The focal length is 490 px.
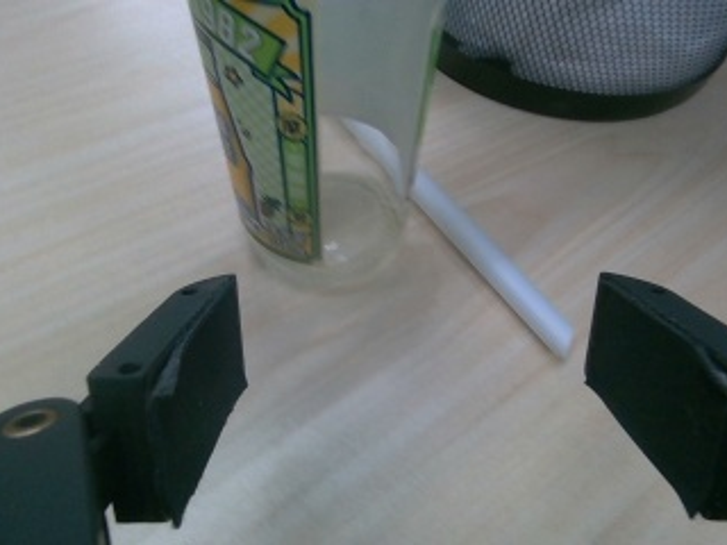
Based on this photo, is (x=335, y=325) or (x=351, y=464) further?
(x=335, y=325)

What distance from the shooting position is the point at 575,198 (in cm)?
22.1

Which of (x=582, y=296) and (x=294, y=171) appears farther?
(x=582, y=296)

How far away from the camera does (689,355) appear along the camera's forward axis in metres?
0.072

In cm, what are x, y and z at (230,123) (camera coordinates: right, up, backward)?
(-3.7, 4.2, -13.8)

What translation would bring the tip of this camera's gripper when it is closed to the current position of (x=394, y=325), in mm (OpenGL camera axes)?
(0, -12, -66)

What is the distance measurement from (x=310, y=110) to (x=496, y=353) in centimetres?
10.5

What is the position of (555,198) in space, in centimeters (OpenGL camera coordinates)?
(8.6, 3.3, -22.0)

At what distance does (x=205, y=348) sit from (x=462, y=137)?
19.0 cm

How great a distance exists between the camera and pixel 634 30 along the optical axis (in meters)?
0.216

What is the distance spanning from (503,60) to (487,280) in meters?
0.126

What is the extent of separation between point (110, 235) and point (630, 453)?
20.4cm

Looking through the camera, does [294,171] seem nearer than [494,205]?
Yes

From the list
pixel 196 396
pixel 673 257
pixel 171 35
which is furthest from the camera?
pixel 171 35

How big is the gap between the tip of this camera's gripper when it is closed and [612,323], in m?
0.042

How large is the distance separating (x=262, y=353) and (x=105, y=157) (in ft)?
0.398

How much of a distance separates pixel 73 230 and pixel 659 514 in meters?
0.229

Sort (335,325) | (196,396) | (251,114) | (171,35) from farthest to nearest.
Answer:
(171,35)
(335,325)
(251,114)
(196,396)

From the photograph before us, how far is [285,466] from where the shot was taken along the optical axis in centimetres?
15.0

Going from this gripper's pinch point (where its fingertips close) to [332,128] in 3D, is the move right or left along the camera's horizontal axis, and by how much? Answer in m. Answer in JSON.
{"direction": "left", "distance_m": 0.019}

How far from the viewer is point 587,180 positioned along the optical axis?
228 mm

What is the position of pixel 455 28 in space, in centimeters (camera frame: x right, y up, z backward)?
(4.7, 12.6, -25.3)

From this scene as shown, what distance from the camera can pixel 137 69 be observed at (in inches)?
9.99

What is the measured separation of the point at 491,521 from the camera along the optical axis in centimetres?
14.5

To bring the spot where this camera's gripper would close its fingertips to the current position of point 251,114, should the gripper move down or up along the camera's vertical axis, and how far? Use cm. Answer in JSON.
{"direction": "up", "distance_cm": 4.9}

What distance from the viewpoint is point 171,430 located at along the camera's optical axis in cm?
7.0

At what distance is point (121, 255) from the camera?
190mm
